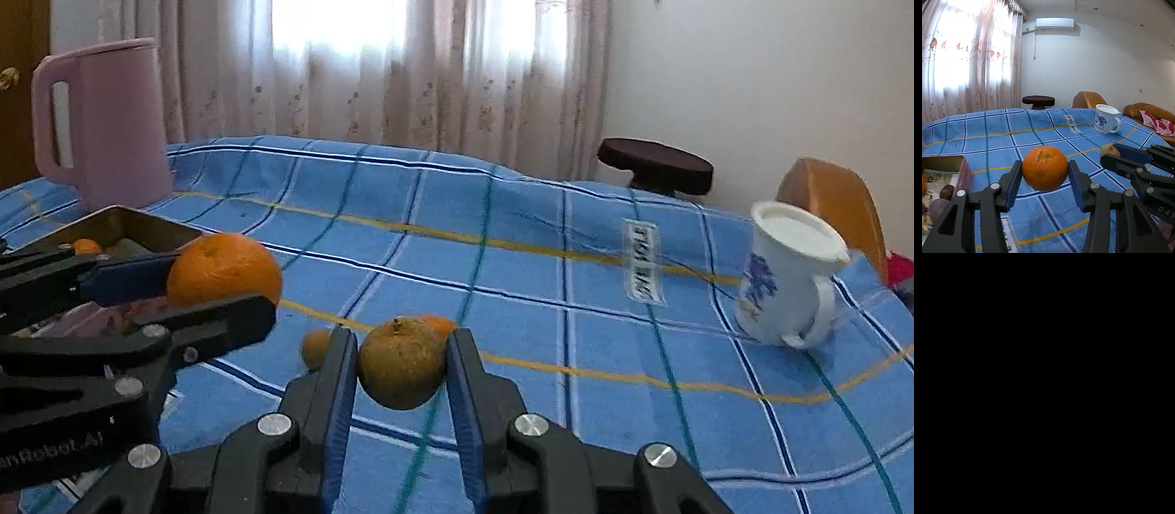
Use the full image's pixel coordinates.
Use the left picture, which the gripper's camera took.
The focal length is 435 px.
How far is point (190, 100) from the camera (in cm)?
105.5
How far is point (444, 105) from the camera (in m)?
1.586
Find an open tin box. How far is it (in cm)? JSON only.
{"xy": [131, 224], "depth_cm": 36.4}
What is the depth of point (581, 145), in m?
2.253
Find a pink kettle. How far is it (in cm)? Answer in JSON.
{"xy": [103, 124], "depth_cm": 43.2}
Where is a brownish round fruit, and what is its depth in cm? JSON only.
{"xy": [401, 363], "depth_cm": 11.0}
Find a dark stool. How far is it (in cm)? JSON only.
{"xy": [653, 162], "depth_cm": 170.2}
